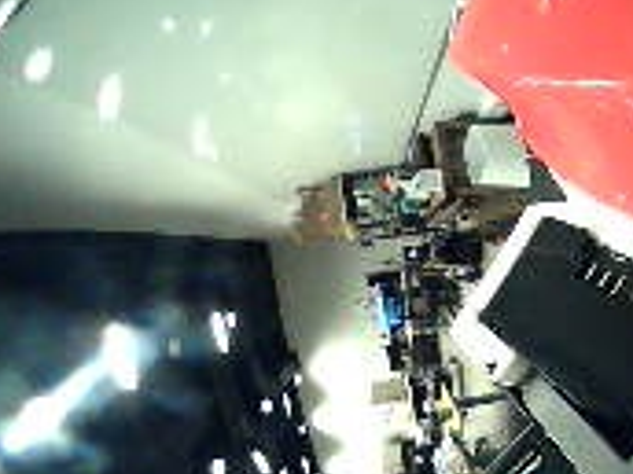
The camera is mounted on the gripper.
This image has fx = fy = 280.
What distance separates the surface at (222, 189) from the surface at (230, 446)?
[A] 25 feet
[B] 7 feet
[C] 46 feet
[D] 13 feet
D
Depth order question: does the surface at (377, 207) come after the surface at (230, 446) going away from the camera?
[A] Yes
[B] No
B
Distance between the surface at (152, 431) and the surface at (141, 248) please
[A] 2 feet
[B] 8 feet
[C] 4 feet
B
